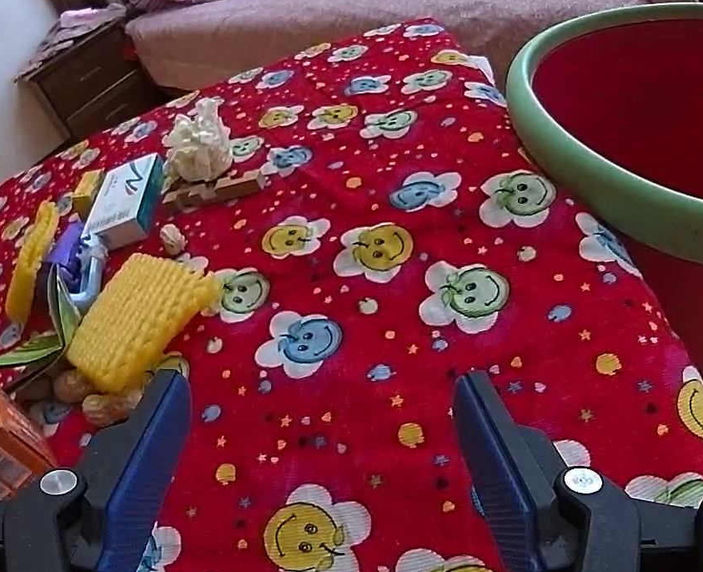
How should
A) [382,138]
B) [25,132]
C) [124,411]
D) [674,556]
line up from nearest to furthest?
[674,556] < [124,411] < [382,138] < [25,132]

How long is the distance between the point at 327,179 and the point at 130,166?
179 mm

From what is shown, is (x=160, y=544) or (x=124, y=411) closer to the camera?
(x=160, y=544)

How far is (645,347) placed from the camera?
0.162 meters

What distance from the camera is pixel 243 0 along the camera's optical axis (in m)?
1.290

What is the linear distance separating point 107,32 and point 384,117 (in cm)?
186.0

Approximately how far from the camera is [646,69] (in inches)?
12.81

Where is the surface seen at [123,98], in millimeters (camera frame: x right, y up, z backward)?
(-906, 738, -1815)

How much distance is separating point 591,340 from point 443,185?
0.120 m

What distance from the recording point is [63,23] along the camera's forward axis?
1641mm

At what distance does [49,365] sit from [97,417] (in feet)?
0.153

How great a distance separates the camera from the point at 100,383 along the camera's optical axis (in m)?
0.212

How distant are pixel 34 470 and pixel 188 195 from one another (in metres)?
0.204

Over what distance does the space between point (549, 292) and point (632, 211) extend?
0.180 feet

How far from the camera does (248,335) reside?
0.234 metres

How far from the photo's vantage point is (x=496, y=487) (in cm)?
8.6

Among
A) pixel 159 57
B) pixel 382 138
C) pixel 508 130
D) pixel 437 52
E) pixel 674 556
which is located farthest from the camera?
pixel 159 57

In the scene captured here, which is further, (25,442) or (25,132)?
(25,132)

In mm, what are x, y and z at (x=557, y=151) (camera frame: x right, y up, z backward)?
(98, 62, -224)

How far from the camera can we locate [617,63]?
326mm

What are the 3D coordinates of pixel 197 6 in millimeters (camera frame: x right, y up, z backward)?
(-511, 927, -1485)

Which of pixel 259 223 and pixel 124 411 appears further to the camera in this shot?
pixel 259 223

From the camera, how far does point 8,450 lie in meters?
0.182
